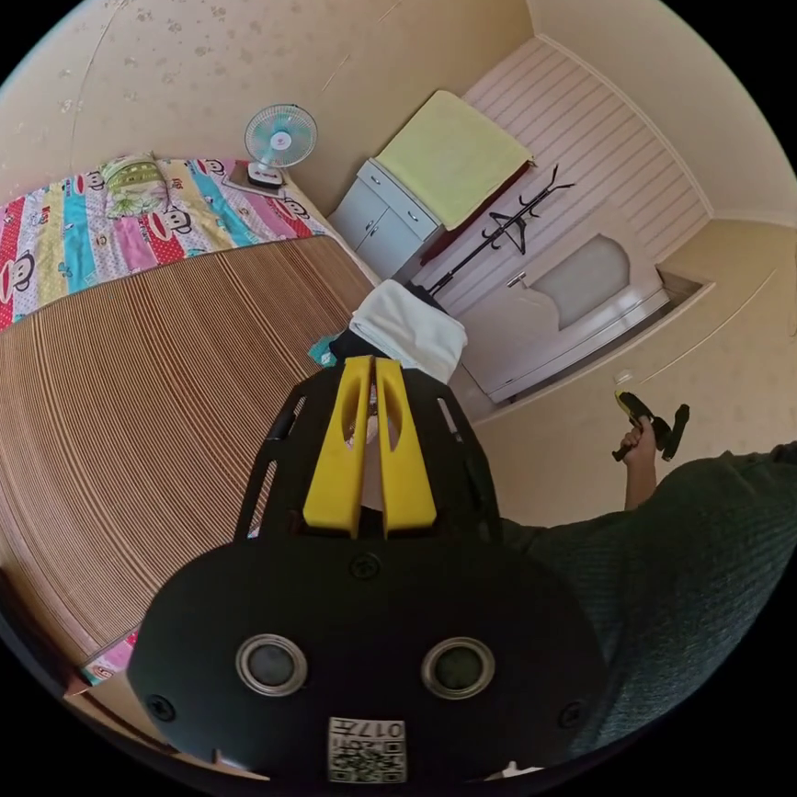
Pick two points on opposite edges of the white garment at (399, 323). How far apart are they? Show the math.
Real size ~ 35.2 cm
Edges: (364, 301), (458, 361)
Apparent size = sqrt((458 - 364)**2 + (361 - 301)**2) = 112 px
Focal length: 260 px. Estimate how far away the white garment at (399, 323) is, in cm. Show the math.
Distance from the camera = focal length * real size / apparent size = 260 * 35.2 / 112 = 81.7 cm
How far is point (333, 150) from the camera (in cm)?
144.8
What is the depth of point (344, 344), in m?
0.739
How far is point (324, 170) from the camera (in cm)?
159.4
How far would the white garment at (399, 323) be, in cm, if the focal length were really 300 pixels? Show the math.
Distance from the camera = focal length * real size / apparent size = 300 * 35.2 / 112 = 94.3 cm
